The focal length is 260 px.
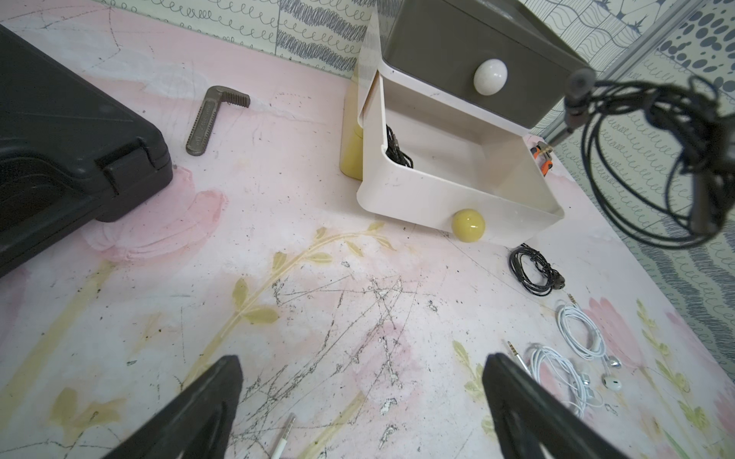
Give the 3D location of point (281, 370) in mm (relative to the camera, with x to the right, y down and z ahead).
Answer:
(-66, 113, 212)

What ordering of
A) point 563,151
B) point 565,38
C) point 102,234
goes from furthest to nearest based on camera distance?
point 563,151 > point 565,38 > point 102,234

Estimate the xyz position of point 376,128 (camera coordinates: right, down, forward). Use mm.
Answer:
(13, -81, 235)

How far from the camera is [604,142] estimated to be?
0.686 m

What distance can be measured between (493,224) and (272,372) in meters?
0.235

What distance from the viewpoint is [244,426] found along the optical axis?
18.5 cm

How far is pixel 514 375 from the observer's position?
0.080 meters

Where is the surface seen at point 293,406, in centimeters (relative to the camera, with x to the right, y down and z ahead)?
(-5.4, 13.4, 20.1)

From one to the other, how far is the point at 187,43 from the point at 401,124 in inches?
13.80

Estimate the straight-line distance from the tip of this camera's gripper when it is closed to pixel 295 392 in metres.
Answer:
0.146

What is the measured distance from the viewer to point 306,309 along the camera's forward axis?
0.246m

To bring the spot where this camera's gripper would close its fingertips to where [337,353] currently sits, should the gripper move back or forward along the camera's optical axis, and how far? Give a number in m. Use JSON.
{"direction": "forward", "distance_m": 0.139}

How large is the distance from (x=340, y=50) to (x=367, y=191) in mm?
414

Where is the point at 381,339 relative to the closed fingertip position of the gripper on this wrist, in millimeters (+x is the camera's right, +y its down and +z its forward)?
(19, 58, 161)

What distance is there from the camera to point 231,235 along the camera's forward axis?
25.8 centimetres

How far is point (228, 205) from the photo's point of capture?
0.274m

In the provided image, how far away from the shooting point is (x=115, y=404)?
168mm

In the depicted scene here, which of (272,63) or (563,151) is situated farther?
(563,151)

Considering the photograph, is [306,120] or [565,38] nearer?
[306,120]

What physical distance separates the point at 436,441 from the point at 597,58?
34.10 inches

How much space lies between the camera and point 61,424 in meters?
0.156

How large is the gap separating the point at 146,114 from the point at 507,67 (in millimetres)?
393

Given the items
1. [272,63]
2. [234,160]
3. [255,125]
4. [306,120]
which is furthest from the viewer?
[272,63]

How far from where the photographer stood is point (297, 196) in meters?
0.313

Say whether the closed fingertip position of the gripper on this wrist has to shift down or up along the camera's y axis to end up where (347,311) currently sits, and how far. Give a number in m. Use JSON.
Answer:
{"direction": "down", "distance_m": 0.032}

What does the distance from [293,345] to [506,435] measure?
180 mm

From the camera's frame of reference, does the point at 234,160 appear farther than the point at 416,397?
Yes
